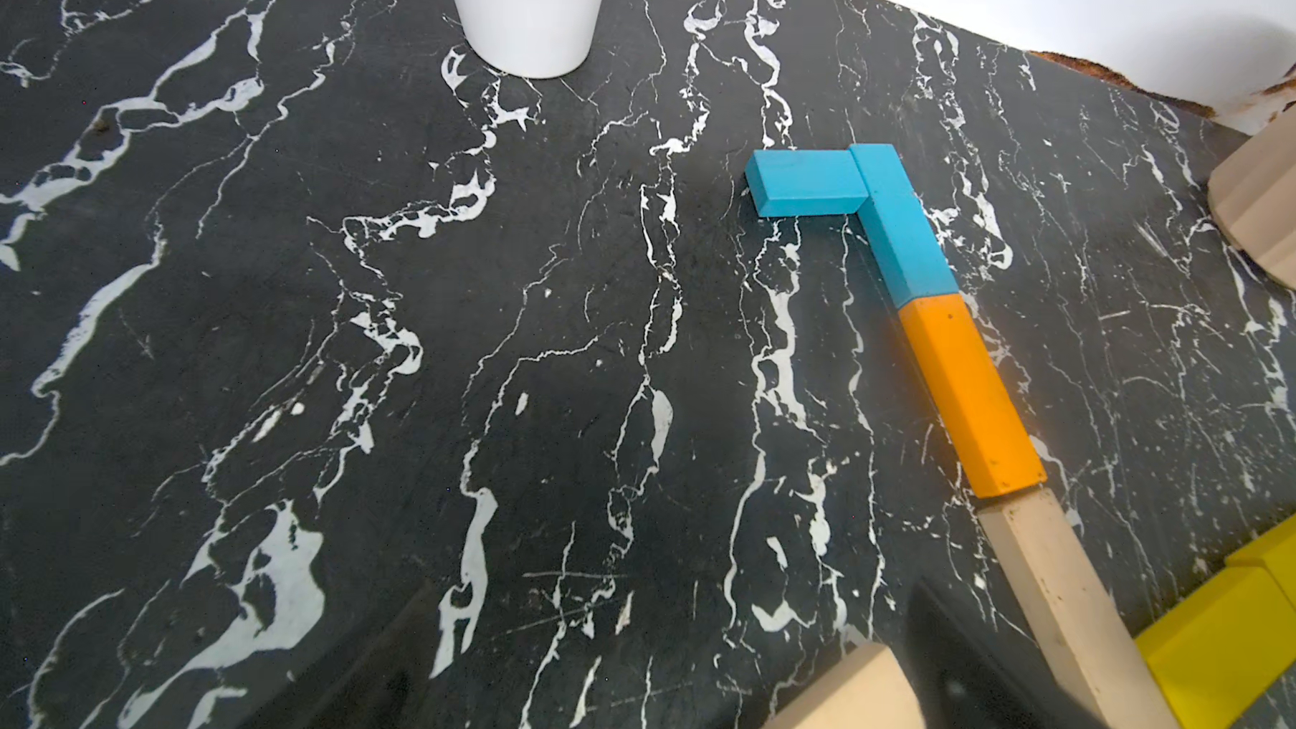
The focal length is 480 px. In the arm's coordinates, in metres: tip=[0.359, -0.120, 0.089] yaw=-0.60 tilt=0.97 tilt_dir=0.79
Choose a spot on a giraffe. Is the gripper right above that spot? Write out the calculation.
Giraffe: pixel (968, 396)
Spot straight below the gripper: (615, 599)
Error right in the picture ≈ 0.149 m
Error up in the picture ≈ 0.073 m
Picture right, in the arm's axes = (cos(yaw), sin(yaw)) = (cos(-0.60), sin(-0.60)) = (0.825, -0.565)
Picture up, in the arm's axes = (-sin(yaw), cos(yaw)) = (0.565, 0.825)
Move = error right × picture right + error up × picture up = 0.149 × (0.825, -0.565) + 0.073 × (0.565, 0.825) = (0.164, -0.024) m
Target = tip + move = (0.359, -0.120) + (0.164, -0.024) = (0.523, -0.144) m
Length of the move = √(0.164² + (-0.024)²) = 0.166 m
Lined up (within 0.02 m)? 0.166 ≥ 0.02, so no
